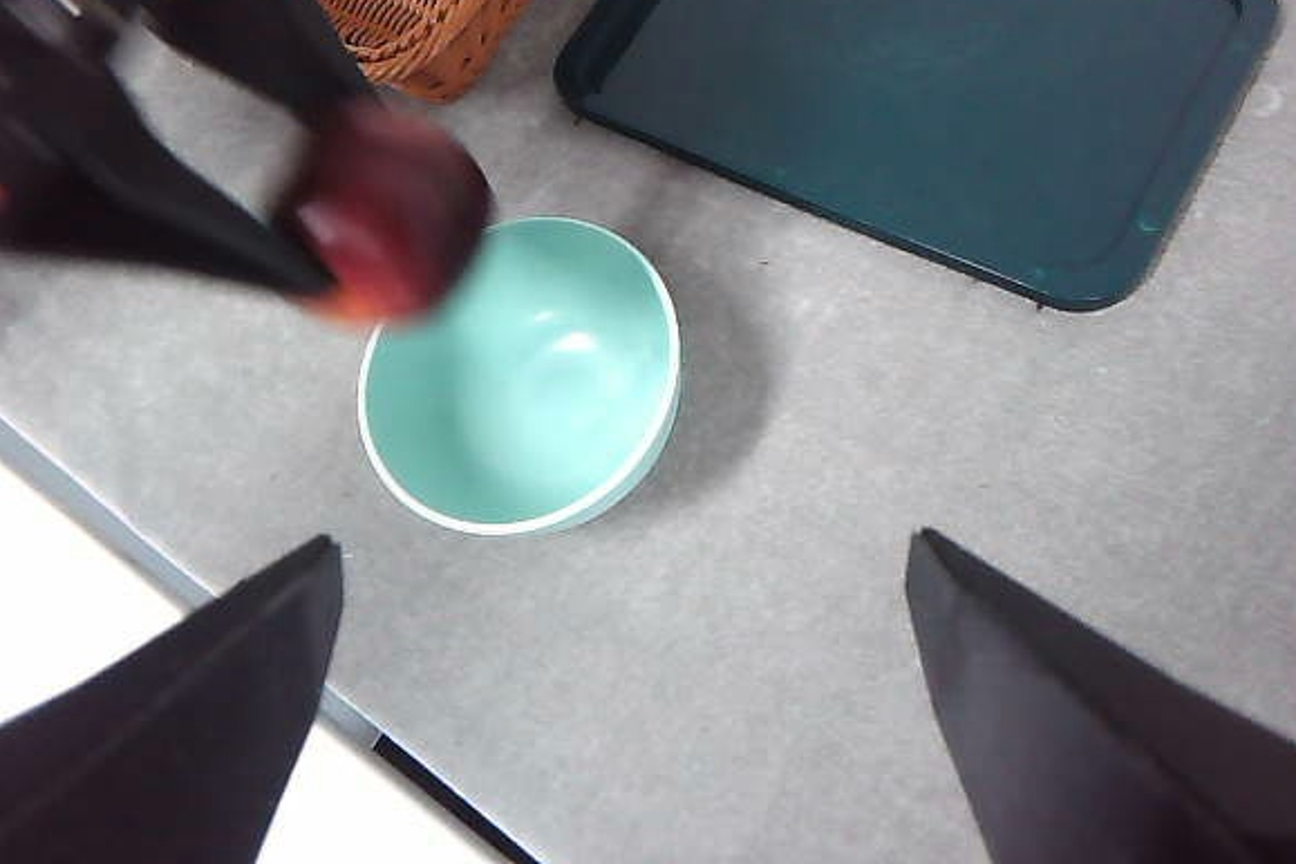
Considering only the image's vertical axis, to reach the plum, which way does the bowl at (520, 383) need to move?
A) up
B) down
A)
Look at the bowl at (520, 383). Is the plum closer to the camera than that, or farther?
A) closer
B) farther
A)
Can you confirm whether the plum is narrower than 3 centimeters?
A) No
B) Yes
A)
